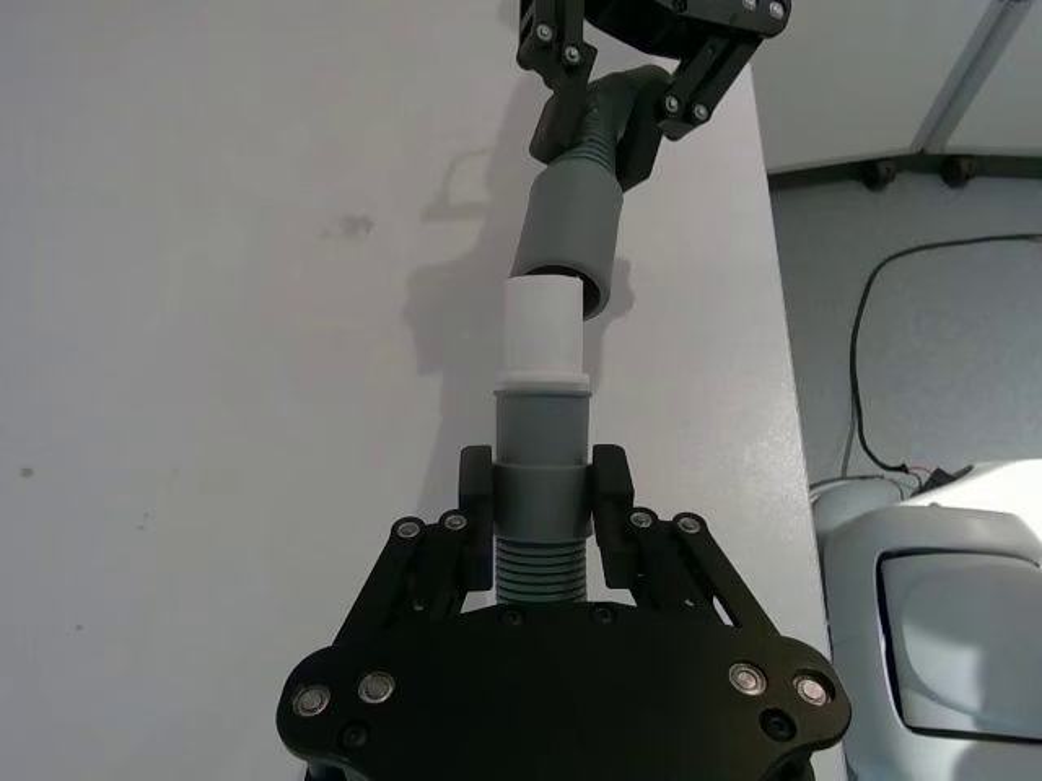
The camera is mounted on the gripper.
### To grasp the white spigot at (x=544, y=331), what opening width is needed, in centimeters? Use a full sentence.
The width of the white spigot at (x=544, y=331) is 2.1 centimeters.

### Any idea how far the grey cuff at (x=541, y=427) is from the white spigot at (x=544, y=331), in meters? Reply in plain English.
Straight-line distance, the grey cuff at (x=541, y=427) to the white spigot at (x=544, y=331): 0.026 meters.

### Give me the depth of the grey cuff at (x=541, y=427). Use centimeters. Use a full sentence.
The grey cuff at (x=541, y=427) lies at roughly 16.9 centimeters from the camera.

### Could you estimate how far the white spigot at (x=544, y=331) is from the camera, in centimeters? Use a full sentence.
The z-distance from the camera to the white spigot at (x=544, y=331) is 17.2 centimeters.

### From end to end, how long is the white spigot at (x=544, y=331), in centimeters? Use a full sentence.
At its longest, the white spigot at (x=544, y=331) measures roughly 3.1 centimeters.

